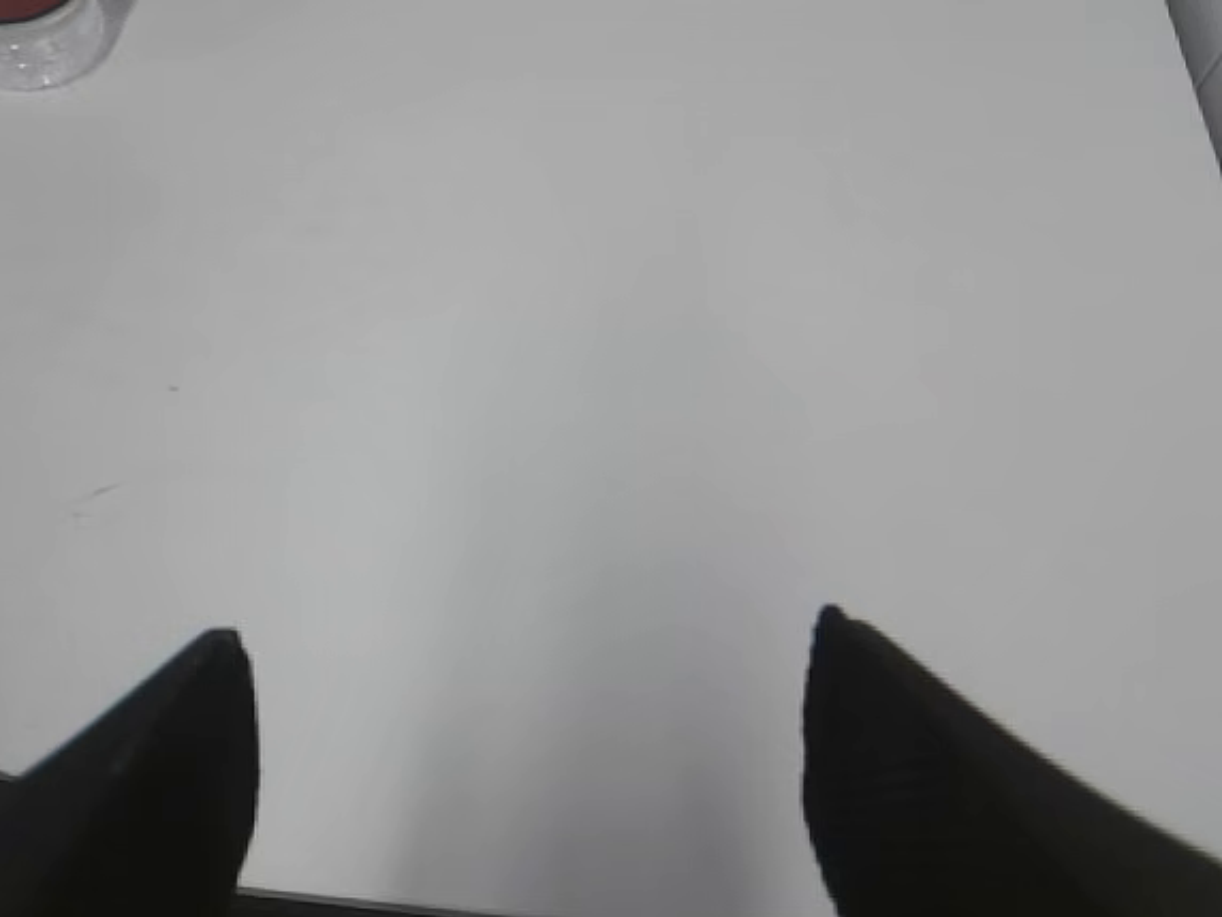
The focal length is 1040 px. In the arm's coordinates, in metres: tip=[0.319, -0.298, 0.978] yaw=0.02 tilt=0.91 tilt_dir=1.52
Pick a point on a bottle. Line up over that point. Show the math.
Bottle: pixel (22, 43)
Where the gripper would land: (458, 886)
Offset right in the picture ≈ -0.179 m
Offset up in the picture ≈ 0.313 m
Picture right, in the arm's axes = (cos(yaw), sin(yaw)) = (cos(0.02), sin(0.02)) = (1.000, 0.020)
Picture up, in the arm's axes = (-sin(yaw), cos(yaw)) = (-0.020, 1.000)
Move = offset right * picture right + offset up * picture up = -0.179 * (1.000, 0.020) + 0.313 * (-0.020, 1.000) = (-0.185, 0.309) m
Goal = tip + move = (0.319, -0.298) + (-0.185, 0.309) = (0.134, 0.011) m
Length of the move = sqrt((-0.185)^2 + 0.309^2) = 0.360 m
Lined up before the move (within 0.02 m)? 0.360 >= 0.02, so no
